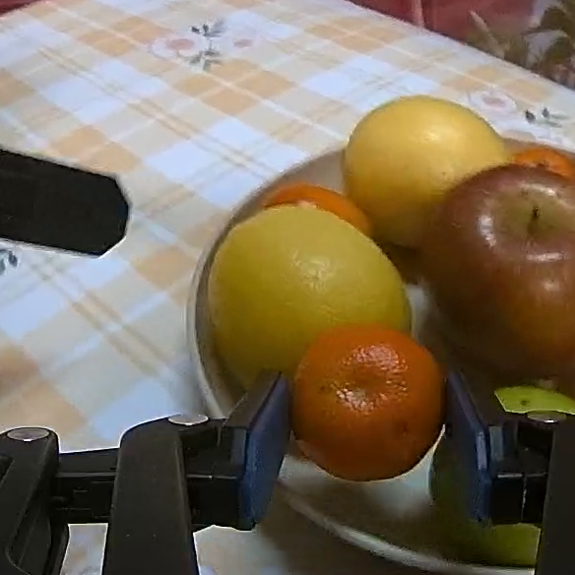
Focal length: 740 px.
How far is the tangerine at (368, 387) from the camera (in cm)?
14.2
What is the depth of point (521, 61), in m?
0.801
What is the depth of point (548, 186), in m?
0.215
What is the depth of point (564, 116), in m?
0.389
